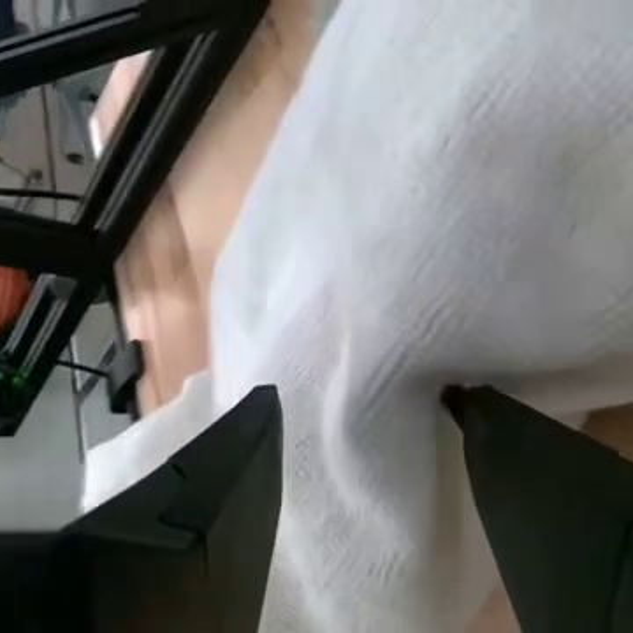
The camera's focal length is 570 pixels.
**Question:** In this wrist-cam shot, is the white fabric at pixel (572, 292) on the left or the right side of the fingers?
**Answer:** The answer is right.

